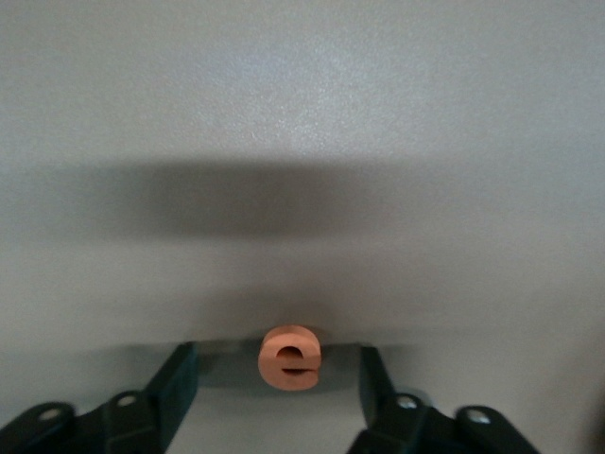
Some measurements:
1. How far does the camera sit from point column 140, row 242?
Approximately 0.143 meters.
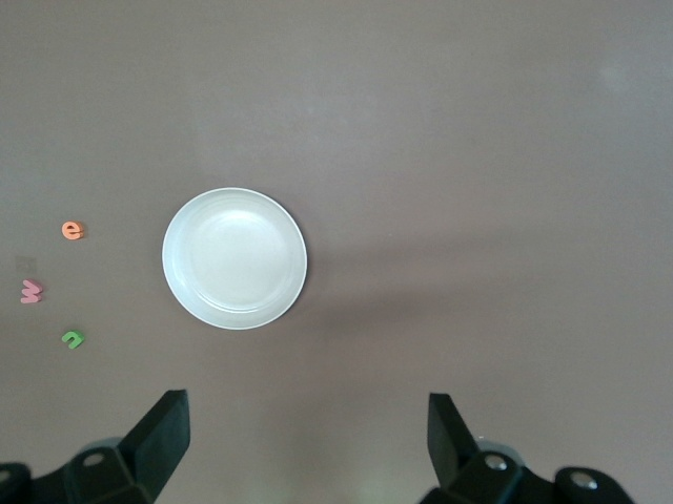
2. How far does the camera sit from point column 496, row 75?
Approximately 0.534 meters.
